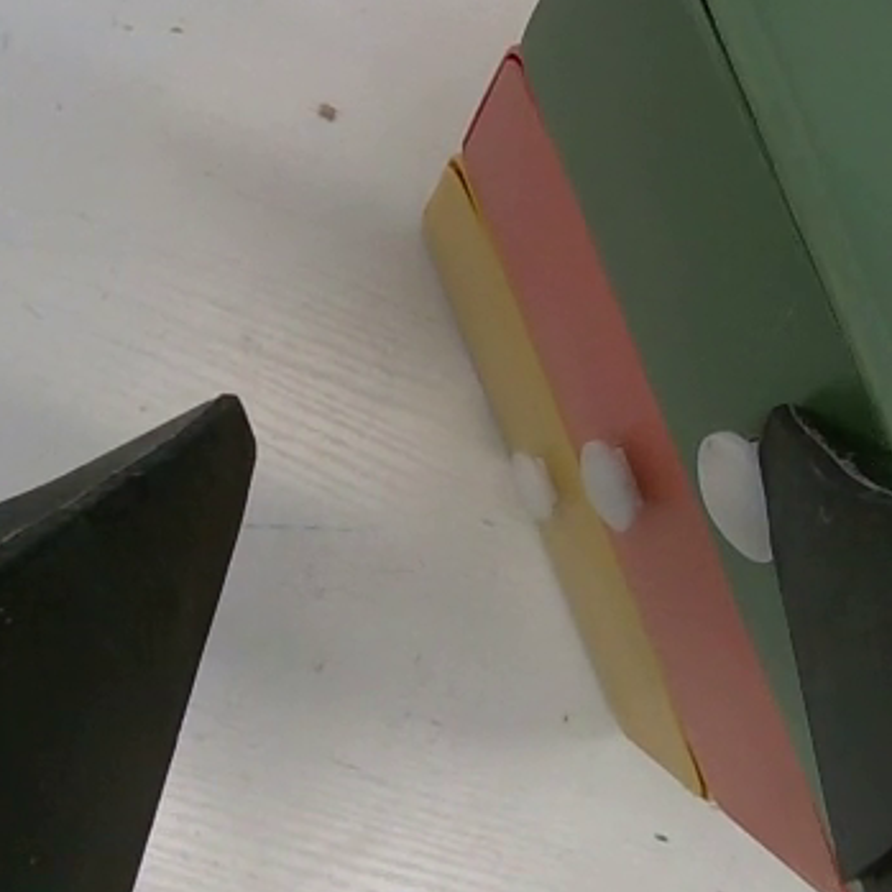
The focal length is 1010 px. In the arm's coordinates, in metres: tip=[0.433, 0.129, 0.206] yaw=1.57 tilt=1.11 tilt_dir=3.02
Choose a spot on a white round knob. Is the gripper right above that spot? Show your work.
White round knob: pixel (729, 466)
Where the gripper would land: (384, 482)
Gap right in the image ≈ 0.038 m
Gap up in the image ≈ -0.005 m
Image right, in the arm's axes = (cos(yaw), sin(yaw)) = (cos(1.57), sin(1.57)) = (0.001, 1.000)
Image up, in the arm's axes = (-sin(yaw), cos(yaw)) = (-1.000, 0.001)
Move = gap right × image right + gap up × image up = 0.038 × (0.001, 1.000) + (-0.005) × (-1.000, 0.001) = (0.005, 0.038) m
New position = tip + move = (0.433, 0.129) + (0.005, 0.038) = (0.438, 0.167) m
Distance to move = √(0.005² + 0.038²) = 0.038 m
Lined up (within 0.02 m)? 0.038 ≥ 0.02, so no
